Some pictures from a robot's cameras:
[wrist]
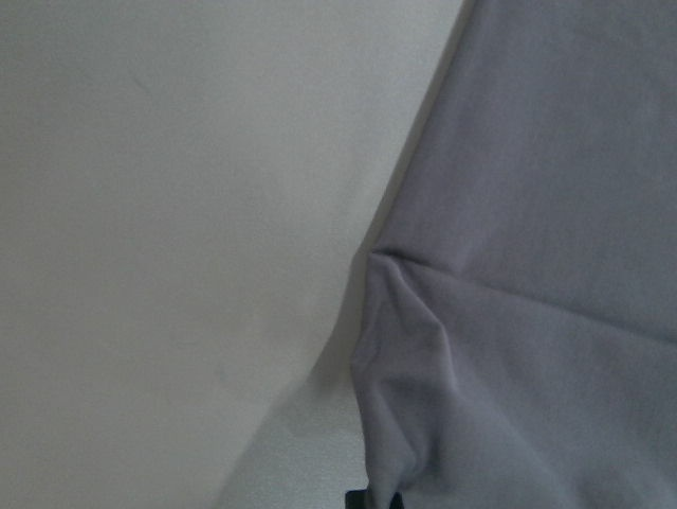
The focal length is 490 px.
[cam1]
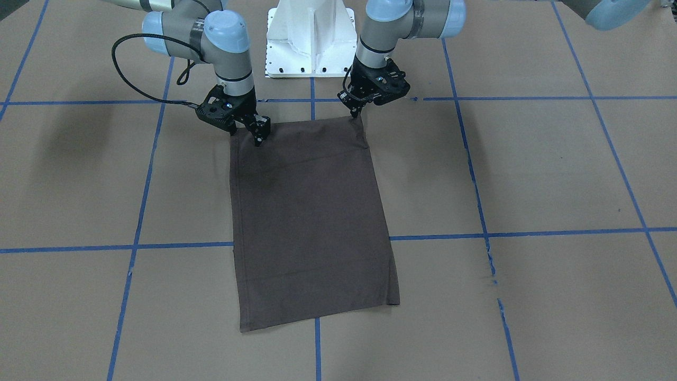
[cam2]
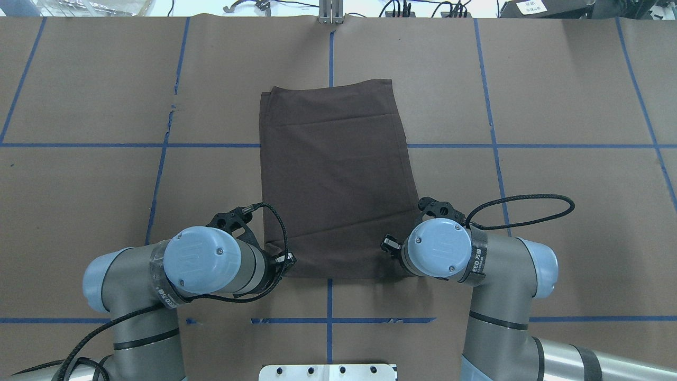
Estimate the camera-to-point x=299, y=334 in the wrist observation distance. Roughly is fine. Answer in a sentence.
From where the picture was taken, point x=299, y=334 in the wrist observation is about 19 cm away.

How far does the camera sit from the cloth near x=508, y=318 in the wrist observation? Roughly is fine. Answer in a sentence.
From the lens, the cloth near x=508, y=318 in the wrist observation is about 20 cm away.

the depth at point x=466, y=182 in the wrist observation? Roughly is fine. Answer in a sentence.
The camera is separated from point x=466, y=182 in the wrist observation by 20 cm.

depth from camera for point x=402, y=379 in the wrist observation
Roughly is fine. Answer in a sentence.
Point x=402, y=379 in the wrist observation lies at roughly 16 cm from the camera.

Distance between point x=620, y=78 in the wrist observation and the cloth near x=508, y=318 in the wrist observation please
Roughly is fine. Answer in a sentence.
Point x=620, y=78 in the wrist observation and the cloth near x=508, y=318 in the wrist observation sit about 11 cm from each other.

